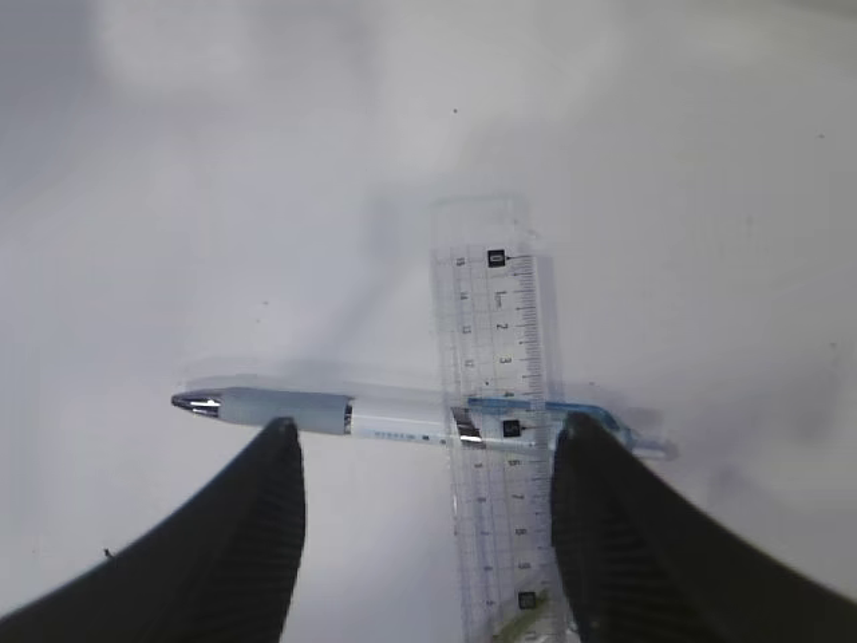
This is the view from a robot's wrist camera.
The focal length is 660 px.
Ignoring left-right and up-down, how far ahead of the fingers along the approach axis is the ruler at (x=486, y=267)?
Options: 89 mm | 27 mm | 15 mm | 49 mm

89 mm

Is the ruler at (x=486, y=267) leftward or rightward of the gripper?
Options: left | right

right

